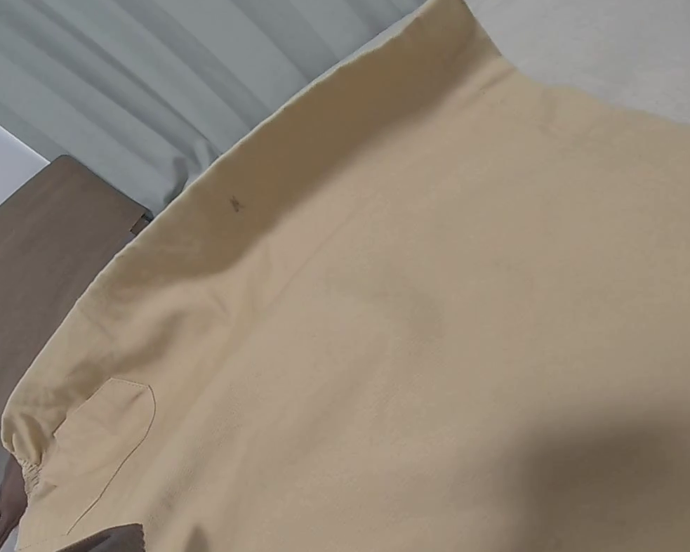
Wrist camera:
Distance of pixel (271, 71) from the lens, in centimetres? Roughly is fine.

Looks like 100 cm.

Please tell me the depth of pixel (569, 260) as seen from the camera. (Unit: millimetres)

It's about 87 mm away.

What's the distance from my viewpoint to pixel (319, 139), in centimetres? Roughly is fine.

About 16 cm from the camera.

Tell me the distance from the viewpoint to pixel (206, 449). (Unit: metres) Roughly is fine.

Its depth is about 0.10 m.

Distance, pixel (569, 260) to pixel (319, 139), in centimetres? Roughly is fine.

12 cm

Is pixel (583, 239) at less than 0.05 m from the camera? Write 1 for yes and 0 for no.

0

